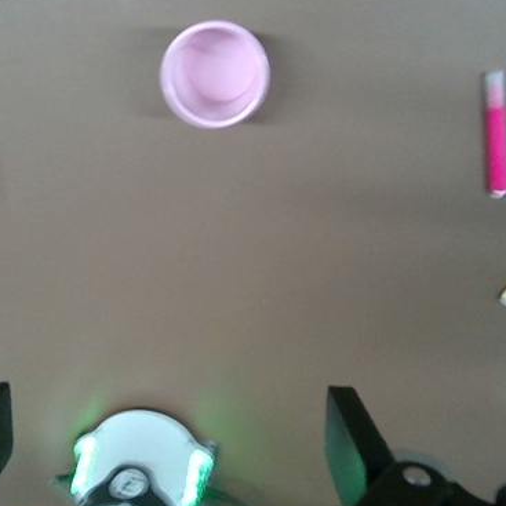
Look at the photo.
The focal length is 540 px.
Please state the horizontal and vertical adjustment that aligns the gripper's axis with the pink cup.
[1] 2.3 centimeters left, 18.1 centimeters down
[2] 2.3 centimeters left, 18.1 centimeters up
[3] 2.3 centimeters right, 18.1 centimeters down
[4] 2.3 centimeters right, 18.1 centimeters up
4
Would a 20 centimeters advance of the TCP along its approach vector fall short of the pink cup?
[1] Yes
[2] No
1
